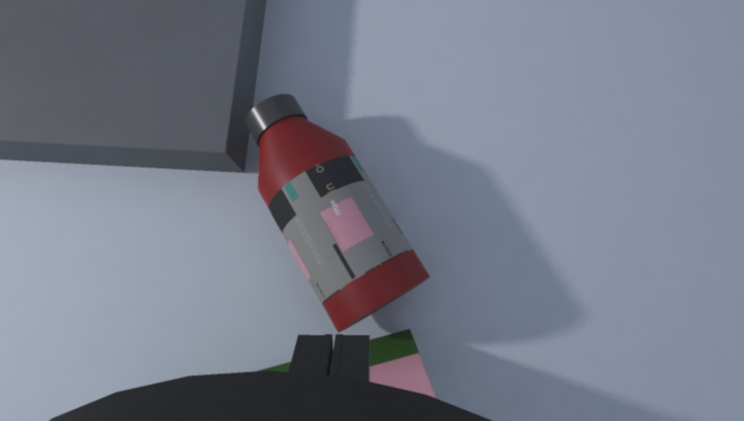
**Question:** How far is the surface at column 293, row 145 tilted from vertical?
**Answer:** Roughly 62 degrees

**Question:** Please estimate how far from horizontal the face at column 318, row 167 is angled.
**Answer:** Roughly 11 degrees

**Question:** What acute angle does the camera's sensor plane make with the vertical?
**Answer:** Roughly 77 degrees

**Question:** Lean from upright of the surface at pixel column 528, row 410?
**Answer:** Roughly 90 degrees

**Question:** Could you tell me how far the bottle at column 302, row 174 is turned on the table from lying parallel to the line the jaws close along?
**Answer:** Roughly 59 degrees

